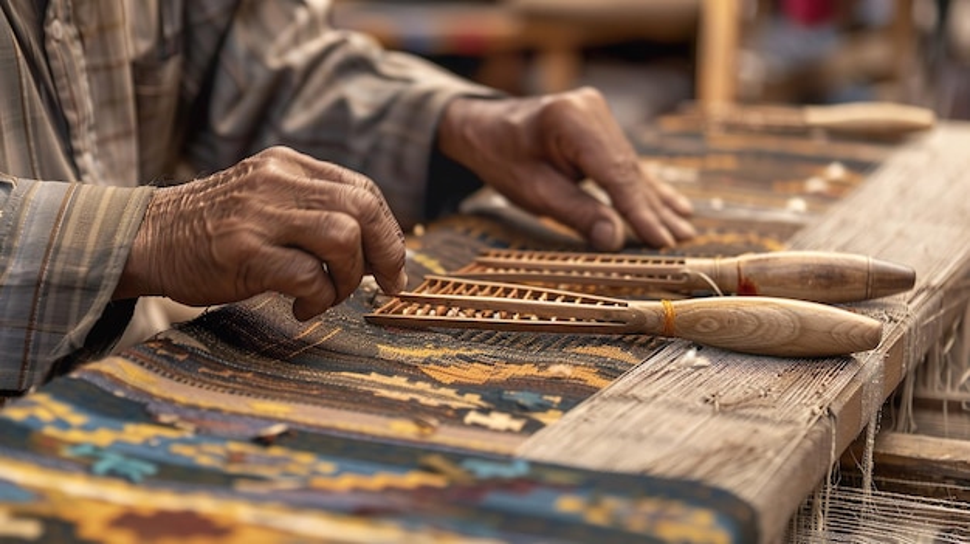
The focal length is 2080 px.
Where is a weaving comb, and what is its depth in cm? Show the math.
Position in the image: (634, 318)
Opposite edges: (369, 313), (880, 332)
Span in the image = √((880 − 369)² + (332 − 313)²) = 511 px
True span ≈ 24.0 cm
Distance from the camera = focal length × true span / span in the image = 2080 × 24.0 / 511 = 97.7 cm
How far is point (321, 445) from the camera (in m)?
0.837
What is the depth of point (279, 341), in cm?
96.0
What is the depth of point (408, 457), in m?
0.825
